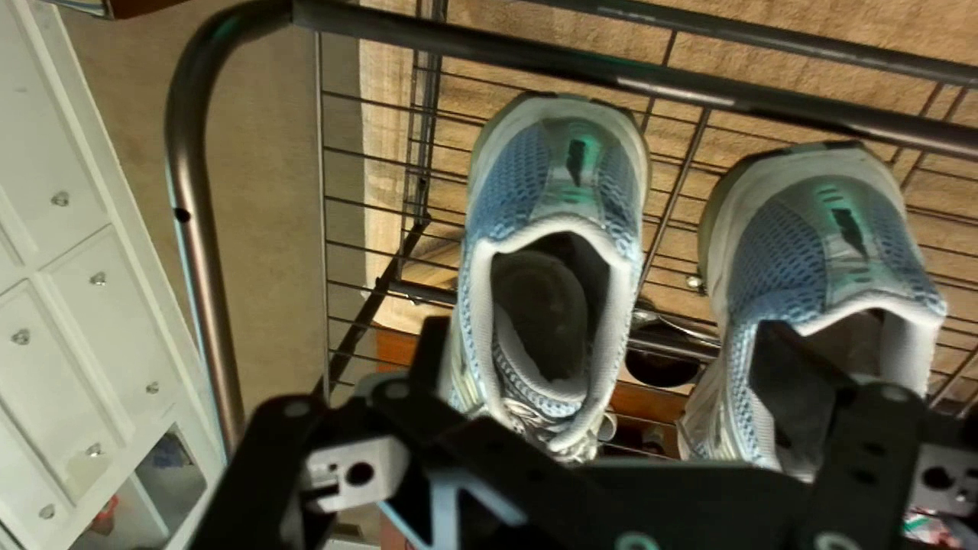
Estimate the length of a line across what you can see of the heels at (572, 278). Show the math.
Actual size ≈ 6.8 cm
Endpoints: (461, 263), (636, 288)
Size in the image = √((636 - 461)² + (288 - 263)²) = 177 px
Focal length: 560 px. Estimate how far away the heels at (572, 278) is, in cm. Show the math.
Depth = focal length · actual size / size in the image = 560 · 6.8 / 177 = 21.5 cm
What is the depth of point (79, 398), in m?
1.60
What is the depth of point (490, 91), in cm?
56.8
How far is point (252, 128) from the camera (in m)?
1.52
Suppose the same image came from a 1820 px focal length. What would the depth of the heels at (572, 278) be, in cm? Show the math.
Depth = focal length · actual size / size in the image = 1820 · 6.8 / 177 = 69.9 cm
